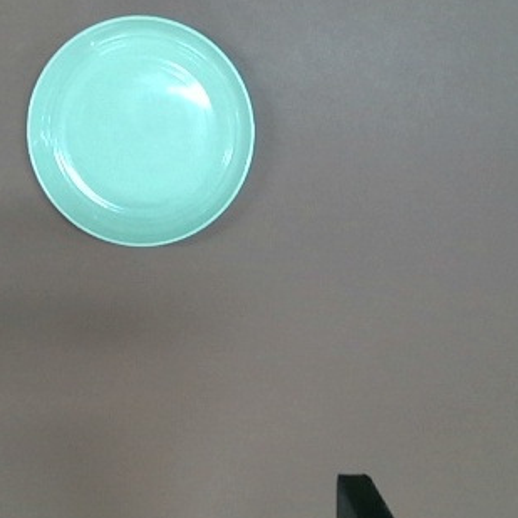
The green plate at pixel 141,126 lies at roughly 59 centimetres from the camera.
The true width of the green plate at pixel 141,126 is 20 centimetres.
